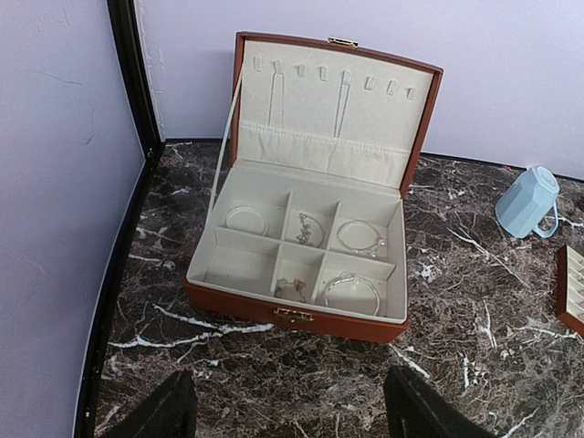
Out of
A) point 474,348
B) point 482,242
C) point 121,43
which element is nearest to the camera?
point 474,348

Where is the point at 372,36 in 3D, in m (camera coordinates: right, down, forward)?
(0.131, -0.271, 0.396)

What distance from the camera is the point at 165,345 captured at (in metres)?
0.309

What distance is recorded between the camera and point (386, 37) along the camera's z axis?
1.297ft

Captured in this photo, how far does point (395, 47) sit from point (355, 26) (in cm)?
7.3

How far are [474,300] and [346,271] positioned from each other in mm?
191

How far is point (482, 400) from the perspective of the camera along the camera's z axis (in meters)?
0.279

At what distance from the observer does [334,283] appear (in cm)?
35.9

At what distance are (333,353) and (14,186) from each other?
0.365 metres

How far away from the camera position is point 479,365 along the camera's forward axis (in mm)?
307

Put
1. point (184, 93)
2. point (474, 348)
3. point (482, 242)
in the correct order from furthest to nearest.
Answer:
point (184, 93)
point (482, 242)
point (474, 348)

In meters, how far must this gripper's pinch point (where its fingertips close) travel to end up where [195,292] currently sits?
0.230

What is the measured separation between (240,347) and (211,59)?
1.329 ft

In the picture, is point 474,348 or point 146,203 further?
point 146,203

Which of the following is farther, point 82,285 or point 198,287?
point 82,285

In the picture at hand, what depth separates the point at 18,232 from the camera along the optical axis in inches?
8.65

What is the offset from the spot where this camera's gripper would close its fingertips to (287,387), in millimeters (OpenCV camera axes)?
(2, 119, 201)

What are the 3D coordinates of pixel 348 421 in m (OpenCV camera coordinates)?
(0.066, 0.206, 0.272)

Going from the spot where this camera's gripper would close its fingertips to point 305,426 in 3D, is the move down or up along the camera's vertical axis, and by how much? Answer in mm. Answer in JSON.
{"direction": "down", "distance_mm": 153}

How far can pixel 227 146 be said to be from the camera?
515mm

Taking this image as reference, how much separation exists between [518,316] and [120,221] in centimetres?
61.5

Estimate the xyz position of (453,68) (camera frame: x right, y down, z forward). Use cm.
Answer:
(28.1, -25.0, 42.4)

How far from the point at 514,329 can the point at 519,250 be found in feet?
0.496

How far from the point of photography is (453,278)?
383 millimetres

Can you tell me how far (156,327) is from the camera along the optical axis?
12.65 inches

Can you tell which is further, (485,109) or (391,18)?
(485,109)

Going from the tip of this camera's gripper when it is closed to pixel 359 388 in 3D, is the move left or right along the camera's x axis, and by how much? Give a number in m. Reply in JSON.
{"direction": "right", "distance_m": 0.077}
